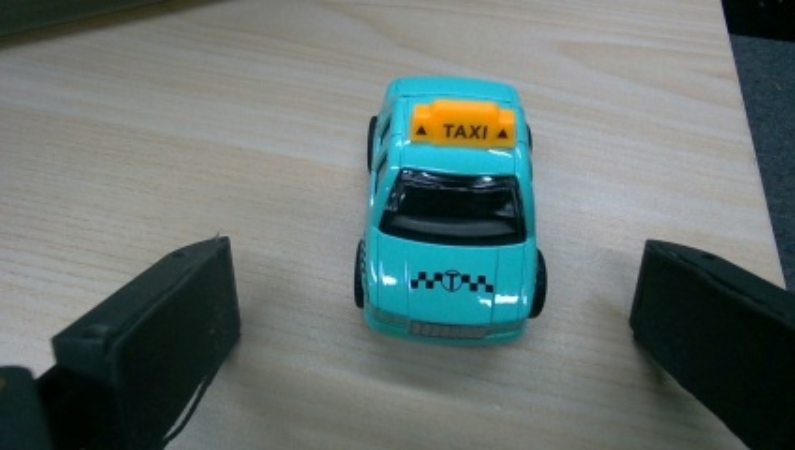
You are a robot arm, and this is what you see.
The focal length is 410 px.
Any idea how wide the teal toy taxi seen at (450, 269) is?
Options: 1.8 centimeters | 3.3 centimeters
3.3 centimeters
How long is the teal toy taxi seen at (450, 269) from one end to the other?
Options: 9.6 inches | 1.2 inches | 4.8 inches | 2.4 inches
2.4 inches
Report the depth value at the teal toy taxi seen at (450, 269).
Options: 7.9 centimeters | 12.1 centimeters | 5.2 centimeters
7.9 centimeters
